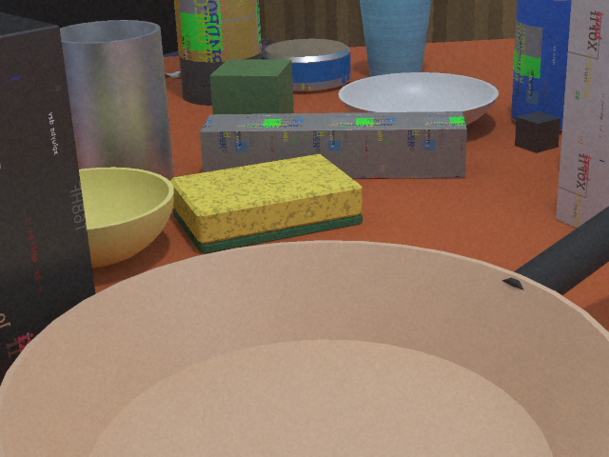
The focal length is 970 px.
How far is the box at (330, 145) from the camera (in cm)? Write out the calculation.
Physical size ≈ 18.6 cm
Endpoints: (201, 147), (465, 144)
Size in pixels = sqrt((465 - 201)^2 + (147 - 144)^2) = 264 px
Distance = focal length * physical size / size in pixels = 970 * 18.6 / 264 = 68.3 cm
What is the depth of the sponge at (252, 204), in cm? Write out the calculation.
Physical size ≈ 12.1 cm
Endpoints: (175, 217), (360, 187)
Size in pixels = sqrt((360 - 175)^2 + (217 - 187)^2) = 187 px
Distance = focal length * physical size / size in pixels = 970 * 12.1 / 187 = 62.8 cm
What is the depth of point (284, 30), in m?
4.353
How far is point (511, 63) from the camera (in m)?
0.981
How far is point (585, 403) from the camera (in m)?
0.378
